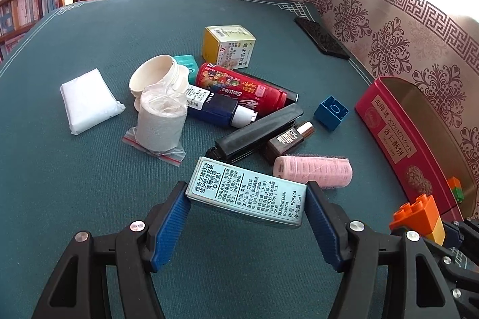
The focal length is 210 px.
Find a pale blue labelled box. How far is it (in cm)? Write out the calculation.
Pixel: (247, 196)
Endpoints: (191, 176), (304, 208)
Span in pixels = √((304 - 191)² + (208 - 176)²) = 117 px
True span ≈ 6.3 cm
Distance = focal length × true span / span in pixels = 210 × 6.3 / 117 = 11.3 cm
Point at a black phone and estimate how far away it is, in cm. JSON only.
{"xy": [321, 38], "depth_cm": 40.7}
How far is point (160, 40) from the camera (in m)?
0.273
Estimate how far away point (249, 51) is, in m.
0.250
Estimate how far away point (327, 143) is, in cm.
21.8
